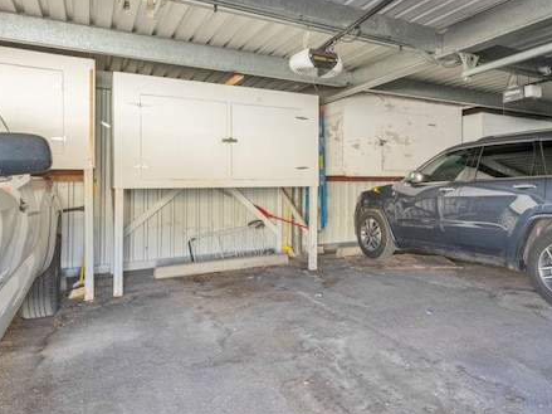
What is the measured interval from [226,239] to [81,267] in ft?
6.55

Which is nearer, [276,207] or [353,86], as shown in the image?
[353,86]

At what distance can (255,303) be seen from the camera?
3.90 meters

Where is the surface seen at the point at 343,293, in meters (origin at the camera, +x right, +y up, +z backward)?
(0.74, -0.92, -4.16)

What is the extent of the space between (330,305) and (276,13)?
2649 mm

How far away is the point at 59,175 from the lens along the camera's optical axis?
15.9 ft

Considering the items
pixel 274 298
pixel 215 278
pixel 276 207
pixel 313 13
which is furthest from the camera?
pixel 276 207

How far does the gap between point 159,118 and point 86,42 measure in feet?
3.13

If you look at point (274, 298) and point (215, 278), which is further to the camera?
point (215, 278)

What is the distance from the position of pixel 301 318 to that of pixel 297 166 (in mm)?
2269

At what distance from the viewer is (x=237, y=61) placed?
14.8 ft

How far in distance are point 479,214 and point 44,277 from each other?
4.23 metres

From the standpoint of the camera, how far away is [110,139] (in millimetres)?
5396

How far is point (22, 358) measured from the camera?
2.88m

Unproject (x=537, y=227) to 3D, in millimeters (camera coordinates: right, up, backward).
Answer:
(2516, -192, -3541)

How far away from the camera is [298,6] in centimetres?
319

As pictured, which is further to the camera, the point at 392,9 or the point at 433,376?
the point at 392,9

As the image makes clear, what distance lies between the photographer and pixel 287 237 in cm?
671

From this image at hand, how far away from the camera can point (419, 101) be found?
21.4ft

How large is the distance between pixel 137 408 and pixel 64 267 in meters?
3.70

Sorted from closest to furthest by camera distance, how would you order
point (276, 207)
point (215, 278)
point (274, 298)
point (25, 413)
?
1. point (25, 413)
2. point (274, 298)
3. point (215, 278)
4. point (276, 207)

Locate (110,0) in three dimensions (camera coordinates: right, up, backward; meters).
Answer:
(-1.39, 1.76, -3.42)

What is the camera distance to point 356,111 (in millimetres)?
6053
